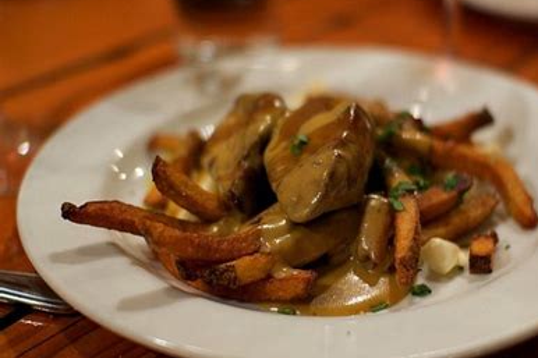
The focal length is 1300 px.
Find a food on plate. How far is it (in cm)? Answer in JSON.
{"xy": [317, 202], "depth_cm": 54.5}
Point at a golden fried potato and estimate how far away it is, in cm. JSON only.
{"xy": [251, 290], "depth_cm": 54.0}
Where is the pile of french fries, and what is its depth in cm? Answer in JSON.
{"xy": [400, 202], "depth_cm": 56.7}
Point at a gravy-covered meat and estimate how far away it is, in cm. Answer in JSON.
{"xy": [321, 158], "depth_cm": 55.3}
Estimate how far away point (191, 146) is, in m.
0.641
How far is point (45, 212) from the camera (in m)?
0.588
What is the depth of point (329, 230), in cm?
56.0
